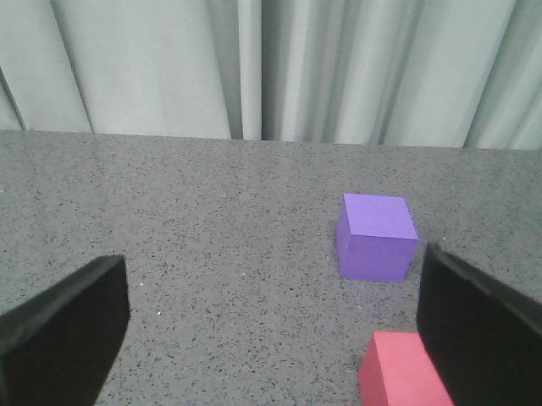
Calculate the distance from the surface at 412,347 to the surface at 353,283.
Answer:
11.7cm
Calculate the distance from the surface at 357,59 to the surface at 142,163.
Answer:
31.6cm
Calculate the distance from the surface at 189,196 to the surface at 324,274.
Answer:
18.8cm
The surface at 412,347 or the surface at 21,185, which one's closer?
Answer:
the surface at 412,347
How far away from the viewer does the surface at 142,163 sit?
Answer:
54.0cm
